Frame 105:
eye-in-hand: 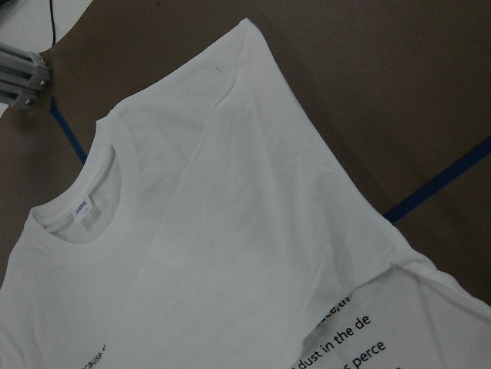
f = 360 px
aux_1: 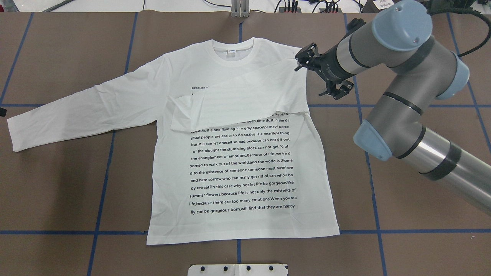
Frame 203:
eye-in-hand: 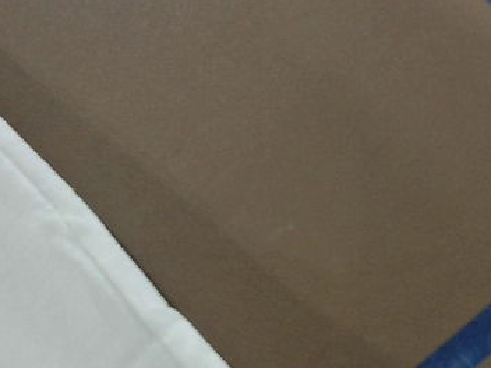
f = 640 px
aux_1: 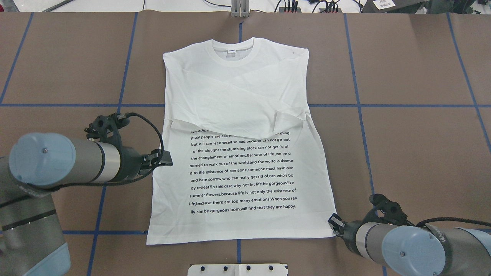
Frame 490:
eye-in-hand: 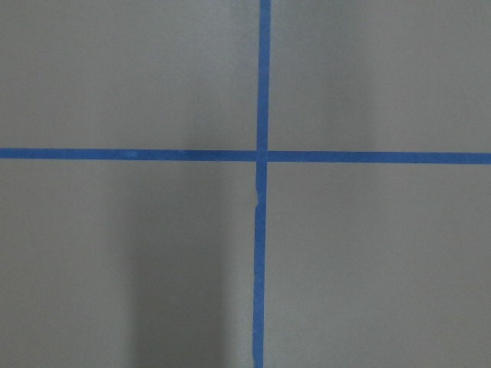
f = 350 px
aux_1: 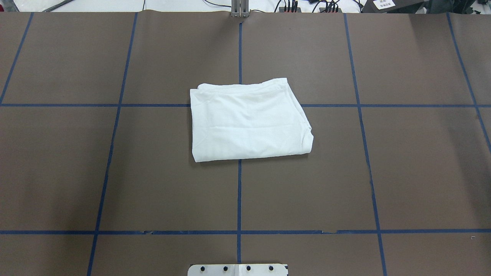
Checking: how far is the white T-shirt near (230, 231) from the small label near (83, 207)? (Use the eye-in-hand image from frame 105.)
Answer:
About 196 millimeters.
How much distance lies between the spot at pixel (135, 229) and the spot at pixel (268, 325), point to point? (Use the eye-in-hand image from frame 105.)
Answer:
About 176 millimeters.
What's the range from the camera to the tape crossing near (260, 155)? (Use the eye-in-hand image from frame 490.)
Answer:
About 323 millimeters.
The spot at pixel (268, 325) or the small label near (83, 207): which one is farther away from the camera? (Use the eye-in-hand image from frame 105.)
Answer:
The small label near (83, 207).
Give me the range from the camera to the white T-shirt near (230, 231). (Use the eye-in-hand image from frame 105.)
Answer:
About 346 millimeters.
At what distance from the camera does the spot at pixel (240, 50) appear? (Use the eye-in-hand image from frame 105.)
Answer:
About 345 millimeters.
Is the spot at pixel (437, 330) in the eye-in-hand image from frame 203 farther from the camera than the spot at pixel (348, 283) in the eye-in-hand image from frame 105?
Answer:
No.
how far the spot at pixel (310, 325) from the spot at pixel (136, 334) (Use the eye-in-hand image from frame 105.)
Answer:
About 197 millimeters.
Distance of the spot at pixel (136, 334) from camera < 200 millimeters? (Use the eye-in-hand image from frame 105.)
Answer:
No.
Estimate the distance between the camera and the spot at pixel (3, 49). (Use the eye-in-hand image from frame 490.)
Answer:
About 336 millimeters.
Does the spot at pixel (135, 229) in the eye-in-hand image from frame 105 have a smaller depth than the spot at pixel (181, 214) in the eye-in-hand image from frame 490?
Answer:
No.
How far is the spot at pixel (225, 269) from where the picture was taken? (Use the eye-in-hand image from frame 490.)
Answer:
About 323 millimeters.
